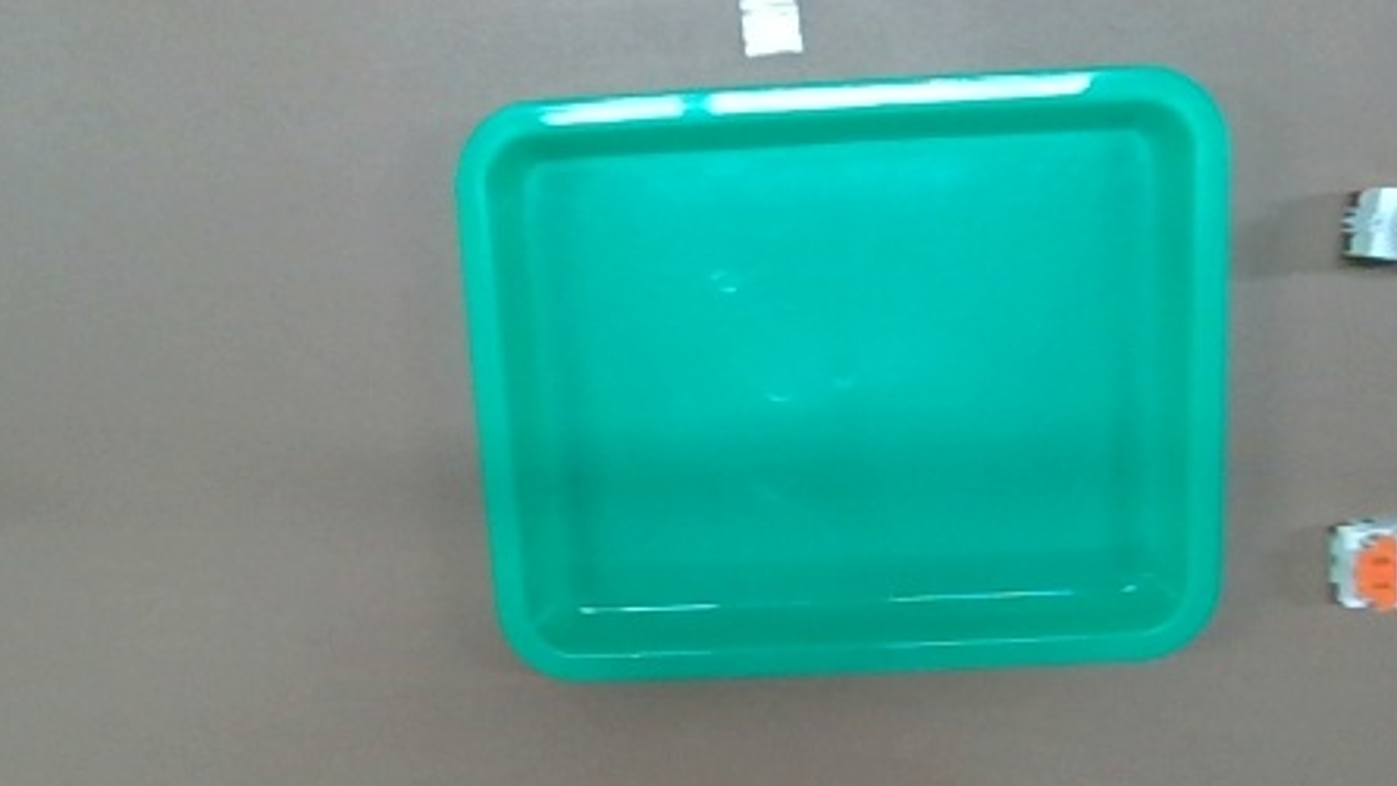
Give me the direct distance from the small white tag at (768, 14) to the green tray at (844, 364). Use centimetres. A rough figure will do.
Close to 16 cm.
